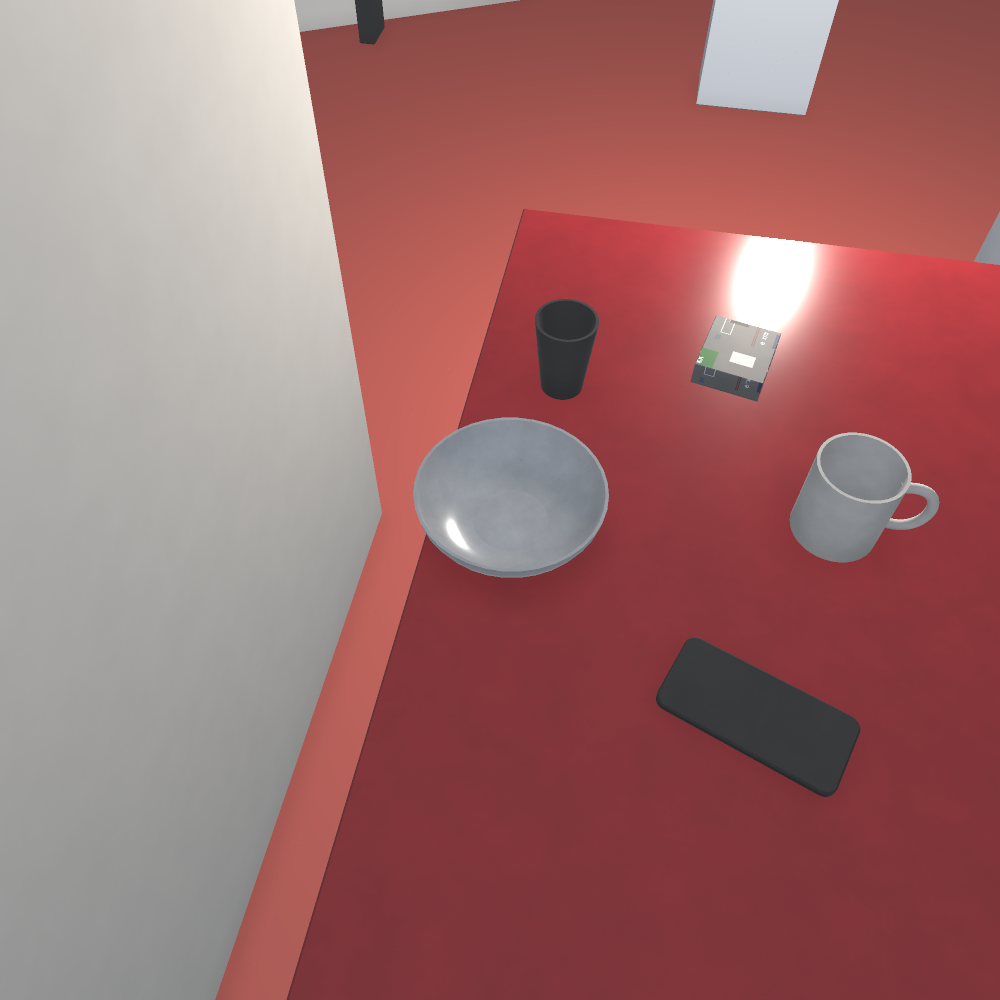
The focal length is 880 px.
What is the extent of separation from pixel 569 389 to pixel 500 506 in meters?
0.166

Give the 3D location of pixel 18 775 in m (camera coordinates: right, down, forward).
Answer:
(-0.400, 0.229, 0.734)

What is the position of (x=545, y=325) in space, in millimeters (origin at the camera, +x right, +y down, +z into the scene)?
(48, -184, 932)

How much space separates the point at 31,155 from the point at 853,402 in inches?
31.70

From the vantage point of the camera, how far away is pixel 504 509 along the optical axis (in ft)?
2.841

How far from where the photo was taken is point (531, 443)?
2.906ft

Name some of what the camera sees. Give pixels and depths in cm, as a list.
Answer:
- mug (847, 517): 78.3 cm
- bowl (511, 496): 87.6 cm

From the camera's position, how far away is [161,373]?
86.2 centimetres

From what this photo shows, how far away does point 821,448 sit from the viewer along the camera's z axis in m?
0.799

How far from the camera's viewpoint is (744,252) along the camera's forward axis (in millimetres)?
1121

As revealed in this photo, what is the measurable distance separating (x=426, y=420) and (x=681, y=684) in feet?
4.323

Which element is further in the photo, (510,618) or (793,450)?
(793,450)

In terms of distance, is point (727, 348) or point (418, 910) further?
point (727, 348)

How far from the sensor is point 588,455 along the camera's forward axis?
85.0 centimetres

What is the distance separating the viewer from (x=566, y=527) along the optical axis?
2.782 feet

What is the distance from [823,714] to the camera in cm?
73.3

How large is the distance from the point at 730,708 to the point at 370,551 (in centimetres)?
112.7

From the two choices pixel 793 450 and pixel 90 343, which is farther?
pixel 793 450
